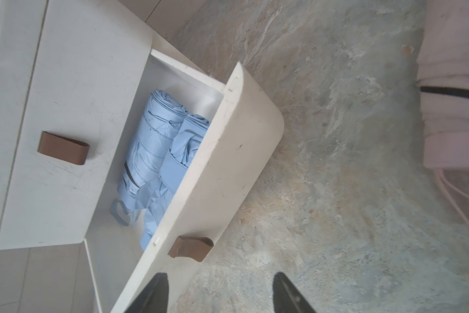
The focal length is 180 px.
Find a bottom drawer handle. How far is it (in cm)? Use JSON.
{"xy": [192, 247], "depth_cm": 16.3}
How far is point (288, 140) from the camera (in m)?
0.24
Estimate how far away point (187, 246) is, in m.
0.16
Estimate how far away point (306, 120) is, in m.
0.23
